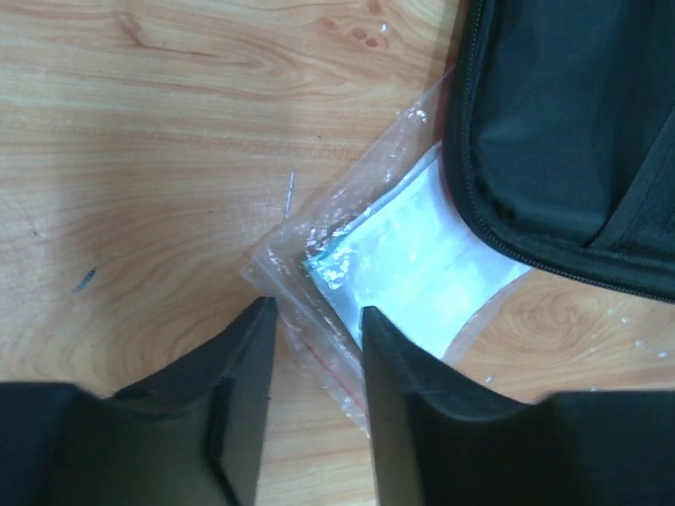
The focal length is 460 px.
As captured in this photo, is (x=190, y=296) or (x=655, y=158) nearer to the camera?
(x=190, y=296)

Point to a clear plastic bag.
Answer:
(401, 253)

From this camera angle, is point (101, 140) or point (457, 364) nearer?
point (101, 140)

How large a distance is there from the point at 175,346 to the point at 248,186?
55 millimetres

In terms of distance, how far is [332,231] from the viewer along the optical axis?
158mm

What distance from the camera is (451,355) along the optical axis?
192mm

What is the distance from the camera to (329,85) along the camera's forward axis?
0.491 ft

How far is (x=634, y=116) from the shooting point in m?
0.16

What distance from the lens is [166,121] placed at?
0.13 m

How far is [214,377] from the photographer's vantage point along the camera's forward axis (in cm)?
8.4

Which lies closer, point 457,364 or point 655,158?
point 655,158

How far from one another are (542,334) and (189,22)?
0.638 feet

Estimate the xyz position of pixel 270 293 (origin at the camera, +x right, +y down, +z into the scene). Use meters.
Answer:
(-0.022, 0.014, 0.151)

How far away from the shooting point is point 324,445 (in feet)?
0.56

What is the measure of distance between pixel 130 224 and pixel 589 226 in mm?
154

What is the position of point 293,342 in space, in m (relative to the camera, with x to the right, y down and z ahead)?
(-0.015, 0.031, 0.158)

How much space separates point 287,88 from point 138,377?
3.98 inches

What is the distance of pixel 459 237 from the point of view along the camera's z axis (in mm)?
179
